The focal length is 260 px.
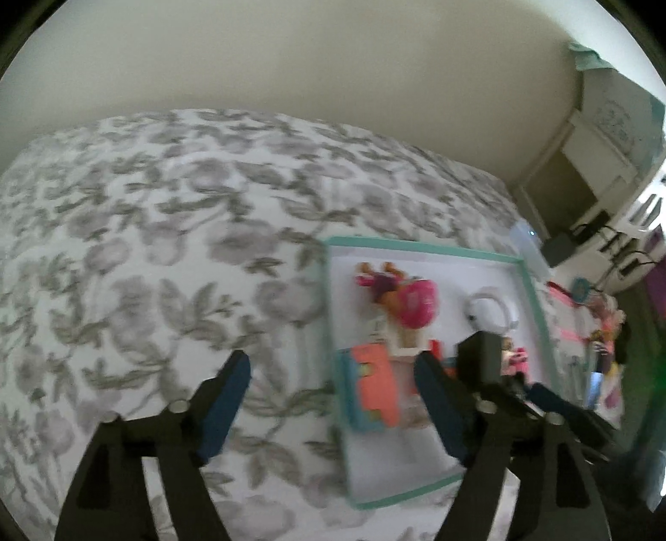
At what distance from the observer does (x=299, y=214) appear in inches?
11.07

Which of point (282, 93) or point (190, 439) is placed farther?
point (282, 93)

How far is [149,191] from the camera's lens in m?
0.255

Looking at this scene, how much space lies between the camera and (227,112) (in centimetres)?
37.6

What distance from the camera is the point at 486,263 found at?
30.9 centimetres

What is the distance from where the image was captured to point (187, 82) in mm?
342

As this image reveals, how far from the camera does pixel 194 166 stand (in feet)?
0.946

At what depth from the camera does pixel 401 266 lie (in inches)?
10.81

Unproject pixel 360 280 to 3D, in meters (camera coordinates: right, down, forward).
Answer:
(0.025, 0.009, 0.237)

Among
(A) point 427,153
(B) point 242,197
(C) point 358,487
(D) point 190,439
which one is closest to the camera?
(D) point 190,439

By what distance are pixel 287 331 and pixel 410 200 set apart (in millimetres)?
234

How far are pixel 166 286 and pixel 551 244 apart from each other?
52.6 cm

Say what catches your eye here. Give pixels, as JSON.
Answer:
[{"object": "plain cream wall", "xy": [289, 53]}]

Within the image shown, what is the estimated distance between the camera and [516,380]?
0.195 metres

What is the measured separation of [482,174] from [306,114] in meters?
0.382

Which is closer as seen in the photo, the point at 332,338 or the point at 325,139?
the point at 332,338

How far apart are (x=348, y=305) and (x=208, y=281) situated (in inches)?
5.21

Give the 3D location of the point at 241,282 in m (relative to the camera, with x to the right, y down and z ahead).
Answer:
(-0.083, 0.011, 0.229)
